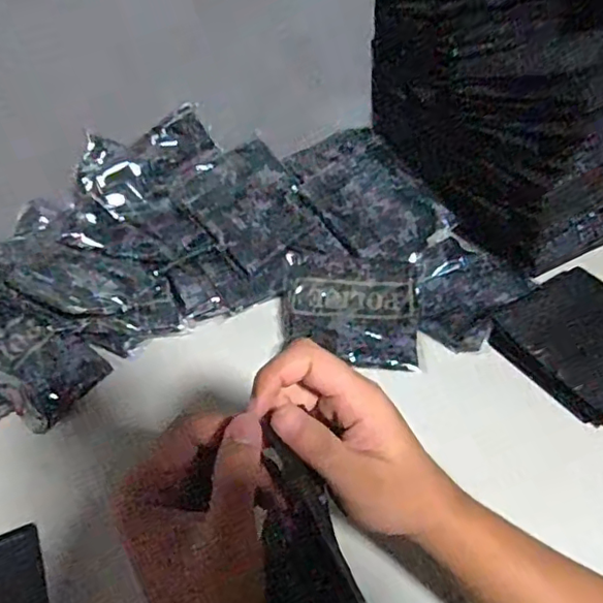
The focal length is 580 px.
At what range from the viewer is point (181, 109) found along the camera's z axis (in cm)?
62.6

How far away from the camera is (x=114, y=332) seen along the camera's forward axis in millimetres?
581

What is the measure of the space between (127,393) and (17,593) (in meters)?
0.184

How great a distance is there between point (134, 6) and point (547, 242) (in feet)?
1.529

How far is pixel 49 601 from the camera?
0.409 meters

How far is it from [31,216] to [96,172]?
0.082 metres

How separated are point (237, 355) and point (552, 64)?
0.424 metres

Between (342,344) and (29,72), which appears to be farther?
(29,72)

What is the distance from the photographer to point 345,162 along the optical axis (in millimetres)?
676

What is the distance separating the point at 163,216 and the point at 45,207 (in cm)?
11.9

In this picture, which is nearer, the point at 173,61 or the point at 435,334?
the point at 435,334

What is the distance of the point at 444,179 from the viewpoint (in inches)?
24.86

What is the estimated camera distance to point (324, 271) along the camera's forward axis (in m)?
0.596

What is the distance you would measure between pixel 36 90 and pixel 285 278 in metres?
0.312

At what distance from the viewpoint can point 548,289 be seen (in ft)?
1.895

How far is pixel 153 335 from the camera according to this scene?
58.8 centimetres

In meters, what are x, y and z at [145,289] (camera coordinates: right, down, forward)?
(-0.152, -0.008, 0.584)

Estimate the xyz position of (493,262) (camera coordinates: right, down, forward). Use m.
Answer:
(0.201, -0.037, 0.606)

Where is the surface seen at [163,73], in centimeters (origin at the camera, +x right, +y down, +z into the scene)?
(-14.1, -23.2, 63.6)

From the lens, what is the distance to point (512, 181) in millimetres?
562

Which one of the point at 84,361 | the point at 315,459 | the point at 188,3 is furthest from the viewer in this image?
the point at 188,3

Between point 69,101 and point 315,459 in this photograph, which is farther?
point 69,101

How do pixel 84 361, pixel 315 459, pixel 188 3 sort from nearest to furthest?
pixel 315 459
pixel 84 361
pixel 188 3
